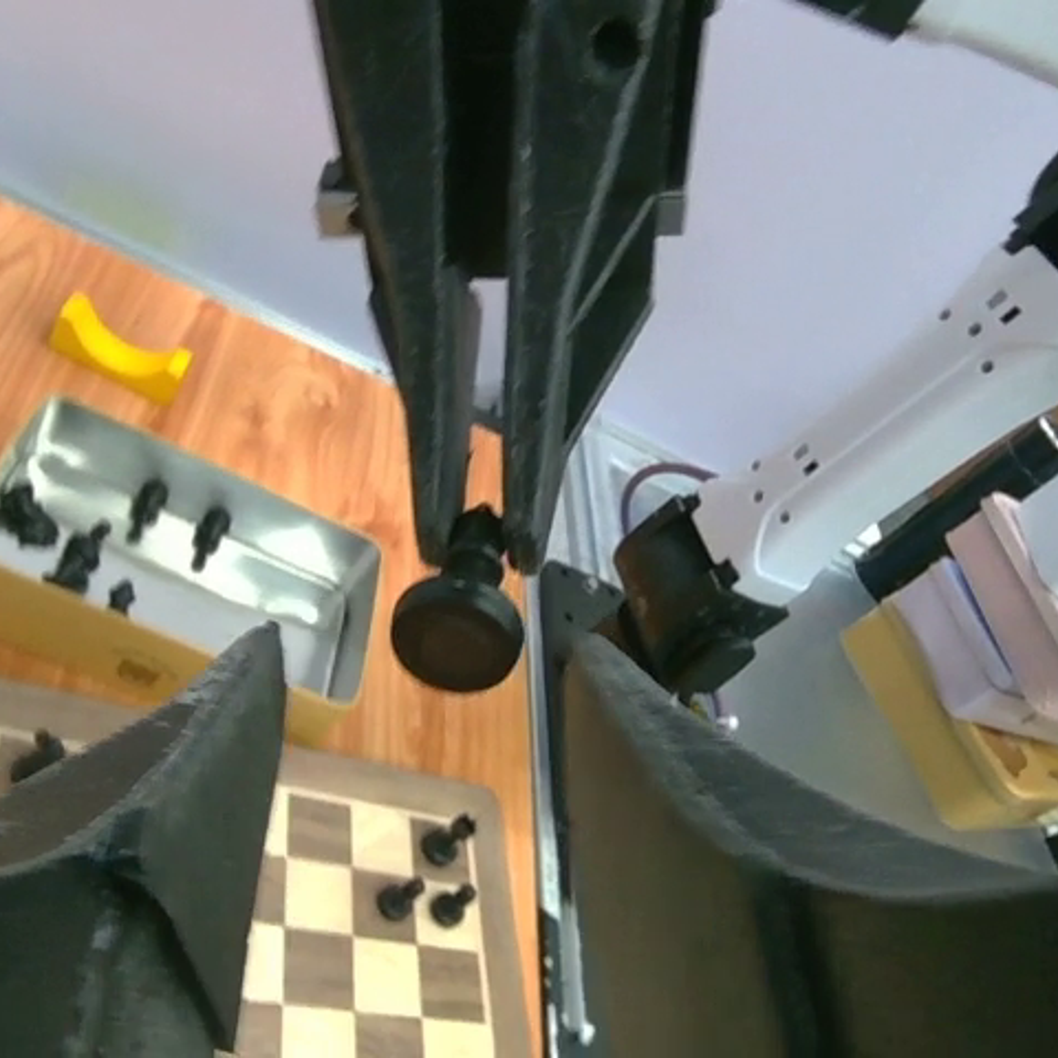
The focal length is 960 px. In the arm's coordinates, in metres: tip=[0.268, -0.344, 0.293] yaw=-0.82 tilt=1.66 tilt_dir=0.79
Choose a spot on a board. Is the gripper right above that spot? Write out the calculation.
Board: at (366, 986)
Going straight down, the gripper lands at: (424, 649)
Error right in the image: about 0.103 m (as if seen from straight overhead; perspective puts the point's pixel left of the landing spot)
Error up in the image: about 0.049 m (as if seen from straight overhead; perspective puts the point's pixel below the landing spot)
Image right, in the arm's axes = (cos(yaw), sin(yaw)) = (cos(-0.82), sin(-0.82)) = (0.682, -0.731)
Image up, in the arm's axes = (-sin(yaw), cos(yaw)) = (0.731, 0.682)
Move = error right * image right + error up * image up = 0.103 * (0.682, -0.731) + 0.049 * (0.731, 0.682) = (0.106, -0.042) m
Goal = tip + move = (0.268, -0.344) + (0.106, -0.042) = (0.374, -0.386) m
Distance to move = sqrt(0.106^2 + (-0.042)^2) = 0.114 m
Lined up (within 0.02 m)? 0.114 >= 0.02, so no
